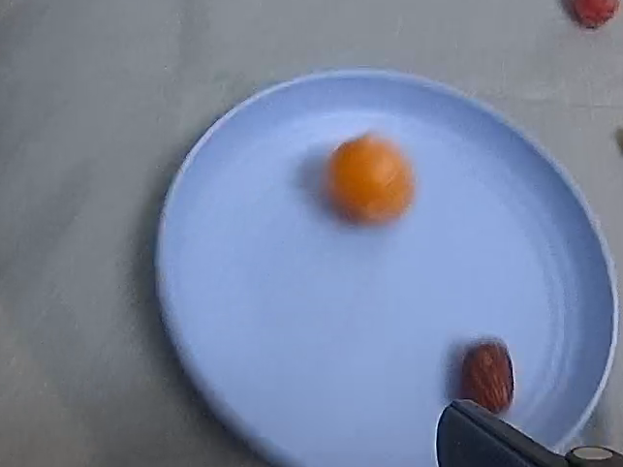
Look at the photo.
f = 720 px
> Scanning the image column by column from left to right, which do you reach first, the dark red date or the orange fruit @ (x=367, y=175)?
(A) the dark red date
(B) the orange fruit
(B) the orange fruit
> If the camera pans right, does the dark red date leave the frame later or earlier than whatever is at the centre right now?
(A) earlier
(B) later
(B) later
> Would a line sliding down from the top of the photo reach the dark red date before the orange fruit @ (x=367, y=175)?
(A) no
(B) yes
(A) no
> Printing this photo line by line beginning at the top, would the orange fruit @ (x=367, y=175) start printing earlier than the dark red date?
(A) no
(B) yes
(B) yes
